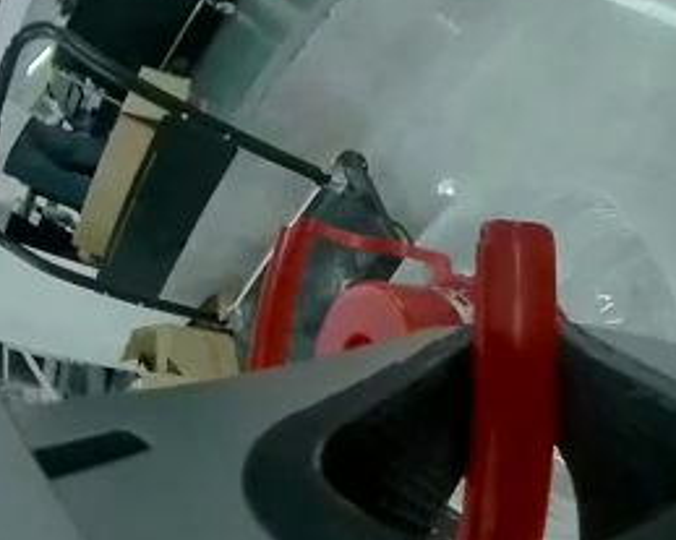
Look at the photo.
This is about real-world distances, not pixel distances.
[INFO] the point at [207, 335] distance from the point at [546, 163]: 1.12m.
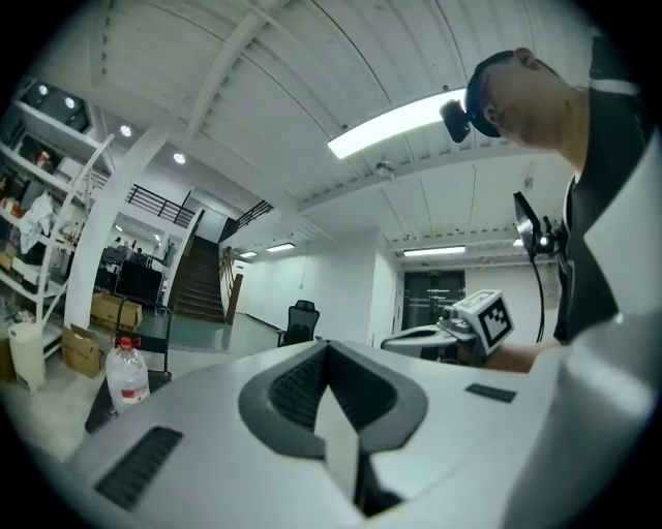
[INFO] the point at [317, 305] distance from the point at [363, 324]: 1.18m.
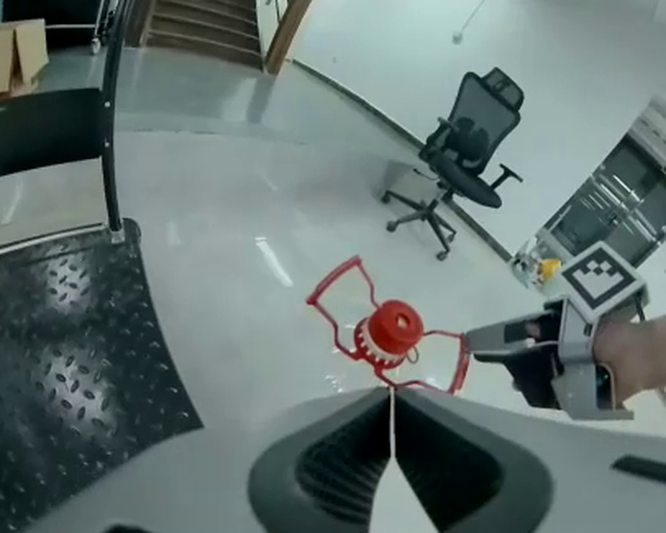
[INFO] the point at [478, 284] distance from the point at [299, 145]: 1.39m.
